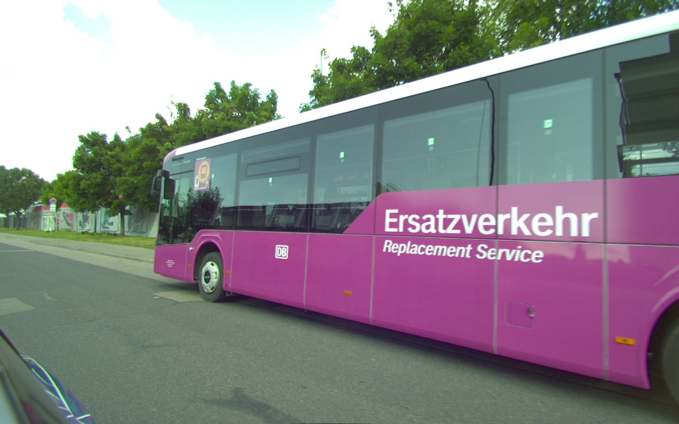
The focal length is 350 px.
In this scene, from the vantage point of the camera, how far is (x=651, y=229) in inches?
107

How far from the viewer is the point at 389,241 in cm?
423

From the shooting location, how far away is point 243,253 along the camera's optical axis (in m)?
6.06

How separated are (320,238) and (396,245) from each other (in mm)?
1228

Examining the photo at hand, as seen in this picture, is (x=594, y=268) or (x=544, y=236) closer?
(x=594, y=268)

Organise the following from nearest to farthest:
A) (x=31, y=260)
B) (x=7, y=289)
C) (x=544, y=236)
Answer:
(x=544, y=236) < (x=7, y=289) < (x=31, y=260)

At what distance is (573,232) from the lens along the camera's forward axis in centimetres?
305

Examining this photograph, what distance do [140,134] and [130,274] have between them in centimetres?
1678

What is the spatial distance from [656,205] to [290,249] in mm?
4133

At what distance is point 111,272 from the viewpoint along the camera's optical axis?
36.2 ft

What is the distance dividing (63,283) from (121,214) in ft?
81.2

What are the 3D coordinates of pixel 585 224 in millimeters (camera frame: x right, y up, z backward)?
(2140, -115, -3001)

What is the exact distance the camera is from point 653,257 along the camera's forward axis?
2690 millimetres

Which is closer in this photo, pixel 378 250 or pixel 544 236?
pixel 544 236

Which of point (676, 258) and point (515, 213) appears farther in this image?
point (515, 213)

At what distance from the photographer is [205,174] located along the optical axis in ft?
23.7

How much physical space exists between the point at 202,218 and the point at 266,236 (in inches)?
106

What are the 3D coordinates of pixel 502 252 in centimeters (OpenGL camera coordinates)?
(162, -39, -340)

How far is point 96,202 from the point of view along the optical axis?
2862 cm

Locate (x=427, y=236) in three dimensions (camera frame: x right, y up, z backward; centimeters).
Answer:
(103, -28, -389)

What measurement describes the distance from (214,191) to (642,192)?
7135 mm

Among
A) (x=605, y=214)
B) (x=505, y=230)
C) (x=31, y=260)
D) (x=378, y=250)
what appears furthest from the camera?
(x=31, y=260)

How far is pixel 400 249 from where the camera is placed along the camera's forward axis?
4.11 m
